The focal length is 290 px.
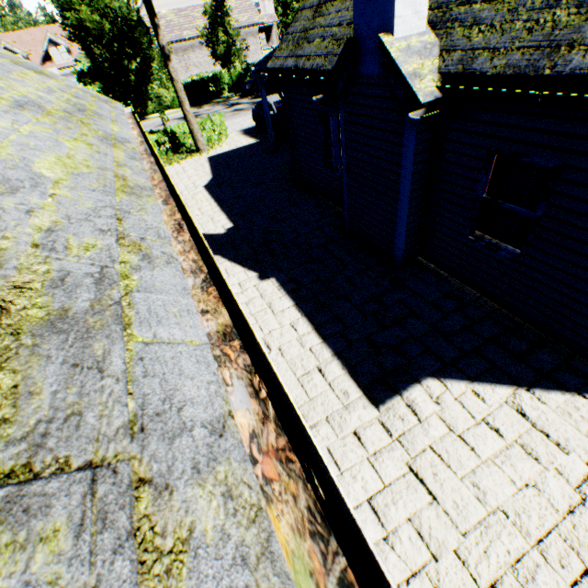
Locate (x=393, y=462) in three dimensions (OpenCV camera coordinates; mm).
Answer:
(1289, 2181, 3803)

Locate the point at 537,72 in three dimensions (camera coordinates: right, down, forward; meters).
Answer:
(2.74, -2.50, 3.32)

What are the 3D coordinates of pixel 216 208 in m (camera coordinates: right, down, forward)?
(-2.76, -3.06, 10.47)

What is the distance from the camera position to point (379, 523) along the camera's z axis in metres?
3.38

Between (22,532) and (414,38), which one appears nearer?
(22,532)

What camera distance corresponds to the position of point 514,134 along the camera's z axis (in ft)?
13.0

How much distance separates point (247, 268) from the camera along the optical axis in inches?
294

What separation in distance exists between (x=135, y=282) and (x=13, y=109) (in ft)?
9.84

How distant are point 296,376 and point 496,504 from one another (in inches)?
117

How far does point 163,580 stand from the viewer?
1.78 ft

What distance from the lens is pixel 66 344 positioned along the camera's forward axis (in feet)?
2.87

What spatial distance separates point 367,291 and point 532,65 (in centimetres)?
398

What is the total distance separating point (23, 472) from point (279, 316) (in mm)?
5473

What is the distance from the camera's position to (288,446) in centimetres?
104

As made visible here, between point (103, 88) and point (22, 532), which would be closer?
point (22, 532)

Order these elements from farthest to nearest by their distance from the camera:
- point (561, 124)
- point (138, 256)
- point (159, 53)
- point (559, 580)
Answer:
point (159, 53), point (561, 124), point (559, 580), point (138, 256)

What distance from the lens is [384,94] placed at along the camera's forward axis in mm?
4898

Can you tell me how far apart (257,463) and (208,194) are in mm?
11909

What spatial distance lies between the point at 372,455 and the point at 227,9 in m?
32.3

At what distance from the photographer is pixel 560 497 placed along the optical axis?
10.8 ft

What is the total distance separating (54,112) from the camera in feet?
11.4

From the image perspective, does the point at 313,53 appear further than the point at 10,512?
Yes

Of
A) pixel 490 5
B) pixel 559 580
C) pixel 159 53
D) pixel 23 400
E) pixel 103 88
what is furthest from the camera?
pixel 103 88
